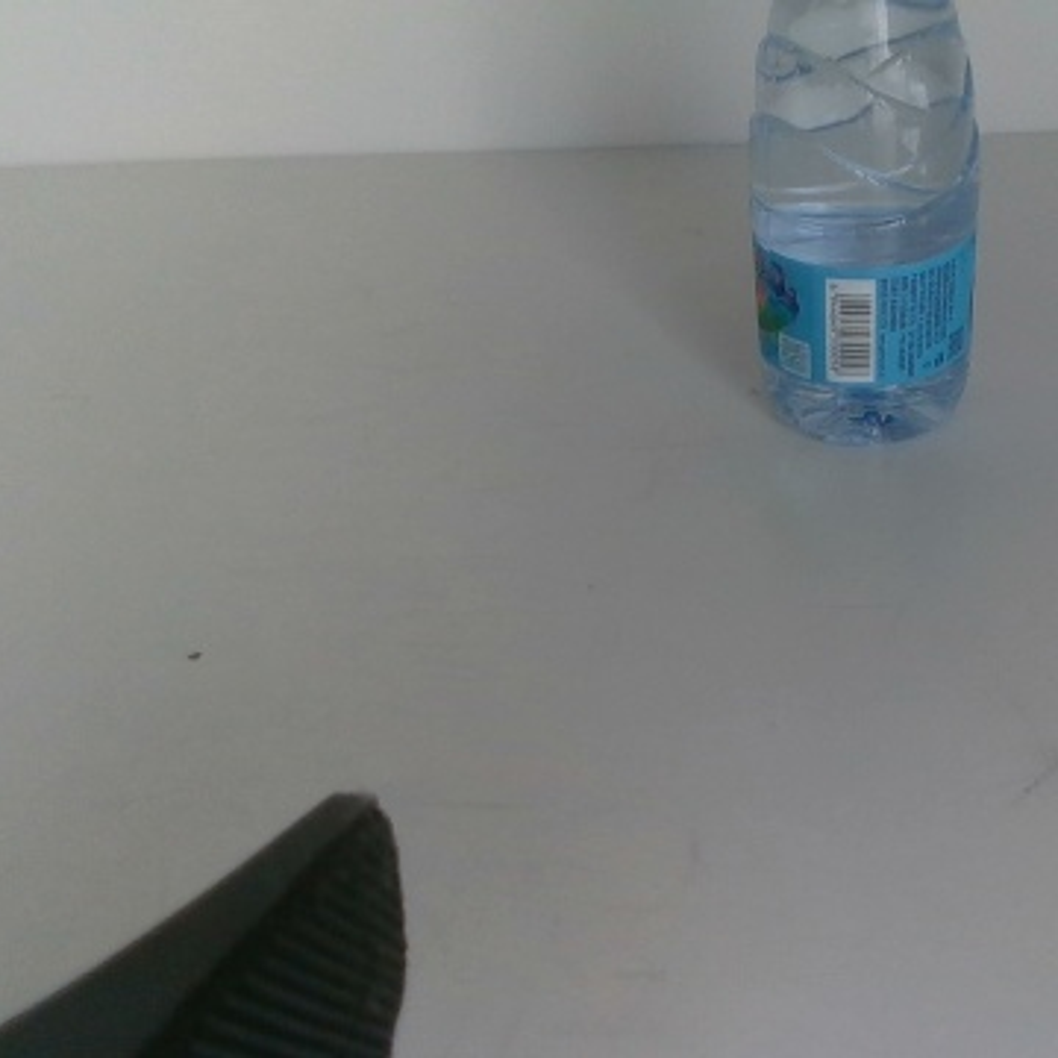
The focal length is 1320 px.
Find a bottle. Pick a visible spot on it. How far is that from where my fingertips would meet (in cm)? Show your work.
Where the fingertips would meet: at (791, 893), depth ~ 11.9 cm
Bottle: at (862, 218), depth ~ 36.7 cm
Ahead = object depth - fingertip depth = 36.7 - 11.9 = 24.8 cm
Right of the fingertips ~ 3.5 cm
Down from the fingertips ~ -12.0 cm
Distance = sqrt(ahead**2 + right**2 + down**2) = sqrt(24.8**2 + 3.5**2 + (-12.0)**2) = 27.8 cm
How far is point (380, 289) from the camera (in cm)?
51.9
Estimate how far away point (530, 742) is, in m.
0.316
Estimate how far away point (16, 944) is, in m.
0.275
